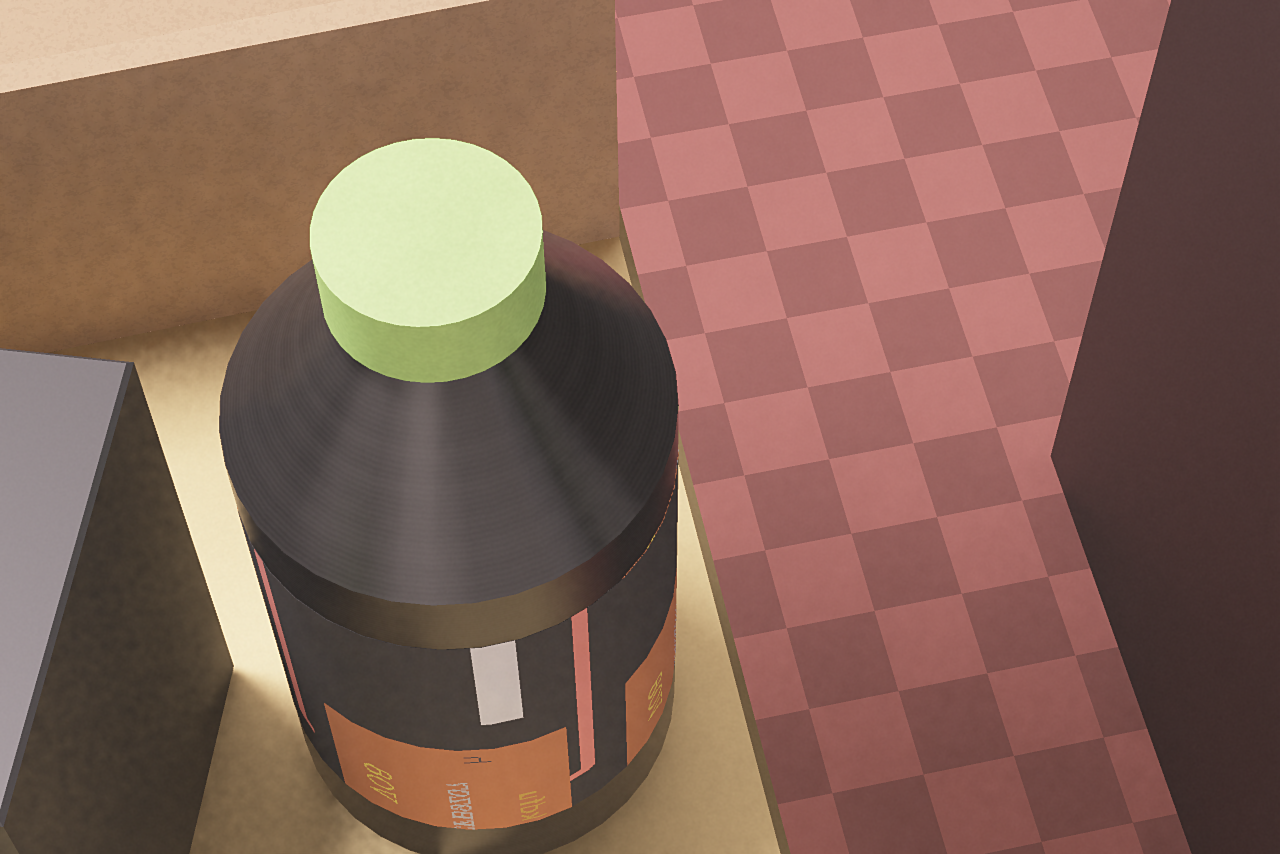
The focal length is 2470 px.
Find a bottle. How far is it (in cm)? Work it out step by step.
Position in the image: (461, 506)
Edge pixels: (234, 495), (677, 495)
Span in the image = 677 - 234 = 443 px
Real span ≈ 6.4 cm
Distance = focal length · real span / span in the image = 2470 · 6.4 / 443 = 35.7 cm
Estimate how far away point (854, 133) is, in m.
1.626
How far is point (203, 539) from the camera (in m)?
0.449
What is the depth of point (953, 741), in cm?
139.7
